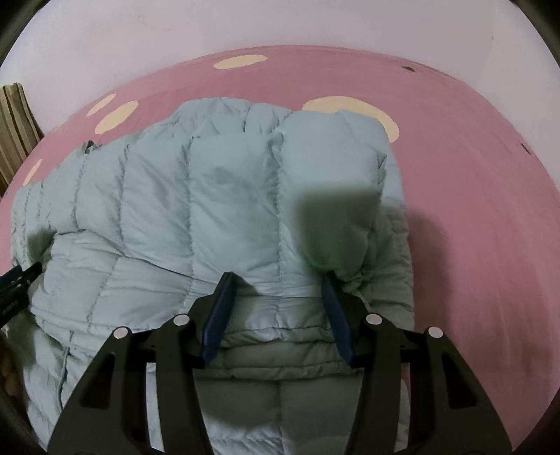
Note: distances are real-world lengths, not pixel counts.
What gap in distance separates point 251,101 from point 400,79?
0.309 m

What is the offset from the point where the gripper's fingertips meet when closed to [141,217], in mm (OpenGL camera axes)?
(-103, 46, -4)

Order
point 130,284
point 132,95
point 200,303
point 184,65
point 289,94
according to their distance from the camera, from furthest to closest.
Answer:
point 184,65 → point 132,95 → point 289,94 → point 130,284 → point 200,303

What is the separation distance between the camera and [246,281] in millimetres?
116

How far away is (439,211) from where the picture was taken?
0.144m

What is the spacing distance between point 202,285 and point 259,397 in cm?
7.2

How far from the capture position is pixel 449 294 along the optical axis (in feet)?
0.356

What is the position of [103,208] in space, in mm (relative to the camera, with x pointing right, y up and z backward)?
(-154, 18, -139)

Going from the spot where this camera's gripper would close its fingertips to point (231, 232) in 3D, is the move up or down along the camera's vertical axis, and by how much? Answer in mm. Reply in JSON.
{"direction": "up", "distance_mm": 35}

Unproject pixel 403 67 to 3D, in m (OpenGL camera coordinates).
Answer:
(0.307, 0.407, -0.353)

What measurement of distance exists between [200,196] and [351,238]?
96mm

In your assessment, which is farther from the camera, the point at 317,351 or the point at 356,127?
the point at 356,127

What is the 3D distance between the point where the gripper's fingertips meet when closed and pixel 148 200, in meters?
0.115

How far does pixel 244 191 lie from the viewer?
0.410ft

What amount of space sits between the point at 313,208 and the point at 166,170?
4.53 inches

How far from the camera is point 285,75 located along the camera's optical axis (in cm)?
28.3

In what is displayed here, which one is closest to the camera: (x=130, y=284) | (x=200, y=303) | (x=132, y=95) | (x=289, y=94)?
(x=200, y=303)

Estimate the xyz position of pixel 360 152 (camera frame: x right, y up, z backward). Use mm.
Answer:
(44, 43, -108)

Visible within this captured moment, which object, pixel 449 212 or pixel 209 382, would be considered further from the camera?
pixel 449 212

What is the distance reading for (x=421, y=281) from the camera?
0.382 feet

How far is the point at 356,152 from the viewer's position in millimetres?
108

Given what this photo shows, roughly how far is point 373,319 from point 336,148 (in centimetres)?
8.9

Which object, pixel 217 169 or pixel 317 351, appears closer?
pixel 317 351

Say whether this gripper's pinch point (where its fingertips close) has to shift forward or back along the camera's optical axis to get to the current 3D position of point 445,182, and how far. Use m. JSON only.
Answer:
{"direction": "forward", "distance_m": 0.030}

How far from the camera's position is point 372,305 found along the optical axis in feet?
0.332

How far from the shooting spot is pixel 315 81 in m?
0.267

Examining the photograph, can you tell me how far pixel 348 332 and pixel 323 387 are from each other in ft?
0.148
